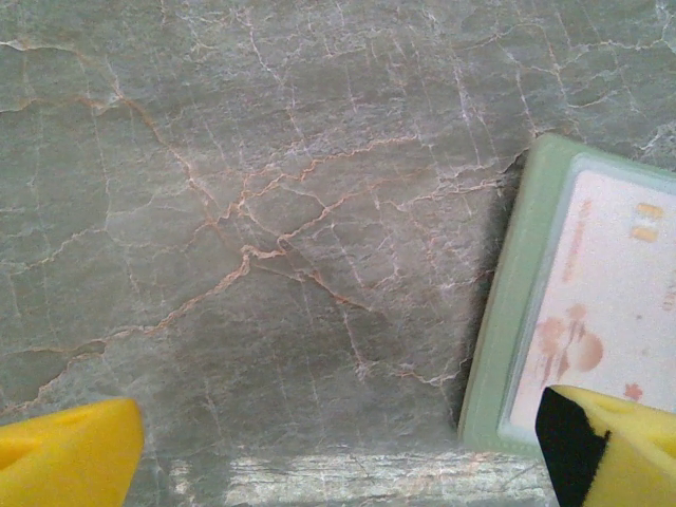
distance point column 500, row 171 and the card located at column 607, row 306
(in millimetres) 57 mm
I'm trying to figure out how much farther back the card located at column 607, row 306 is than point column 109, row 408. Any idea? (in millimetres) 52 mm
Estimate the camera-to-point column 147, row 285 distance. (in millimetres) 134 mm
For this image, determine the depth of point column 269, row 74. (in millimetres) 137 mm
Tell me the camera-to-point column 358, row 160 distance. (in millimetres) 139 mm
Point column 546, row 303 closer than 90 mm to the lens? No
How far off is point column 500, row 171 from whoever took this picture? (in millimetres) 142 mm
